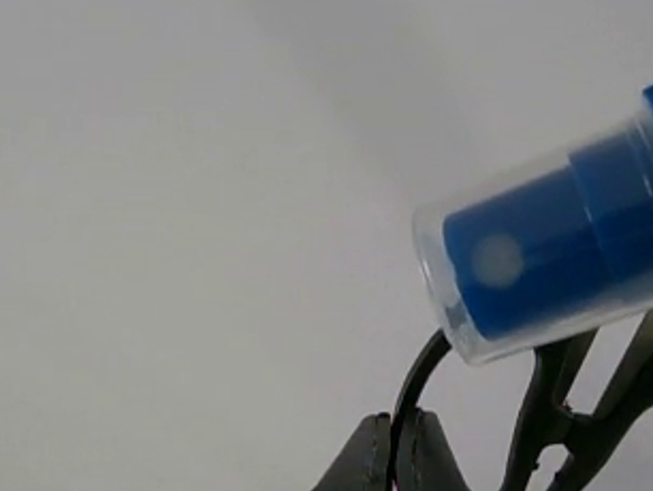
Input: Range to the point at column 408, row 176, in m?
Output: Somewhere near 0.565m.
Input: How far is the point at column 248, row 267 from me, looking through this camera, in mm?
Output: 615mm, roughly.
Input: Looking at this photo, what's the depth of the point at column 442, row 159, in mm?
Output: Somewhere near 556mm.
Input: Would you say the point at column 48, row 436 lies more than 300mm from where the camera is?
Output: Yes
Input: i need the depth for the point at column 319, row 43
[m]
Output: Roughly 0.494m from the viewpoint.
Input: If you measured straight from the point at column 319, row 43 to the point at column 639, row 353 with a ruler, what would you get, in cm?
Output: About 38.4cm apart.
